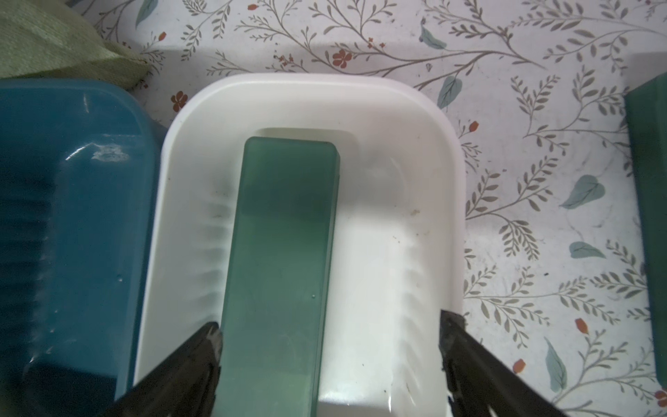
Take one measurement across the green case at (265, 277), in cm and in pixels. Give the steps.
Real span ~ 6.9 cm
Opposite edges: (227, 274), (327, 284)
Span in the image = sqrt((327 - 227)**2 + (284 - 274)**2) = 100 px
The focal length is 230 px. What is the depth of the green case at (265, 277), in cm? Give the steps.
Depth = focal length * real span / span in the image = 230 * 6.9 / 100 = 15.9 cm
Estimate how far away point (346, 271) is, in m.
0.180
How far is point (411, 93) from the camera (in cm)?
12.5
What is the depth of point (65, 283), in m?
0.199
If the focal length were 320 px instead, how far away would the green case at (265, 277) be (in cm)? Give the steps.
Depth = focal length * real span / span in the image = 320 * 6.9 / 100 = 22.1 cm
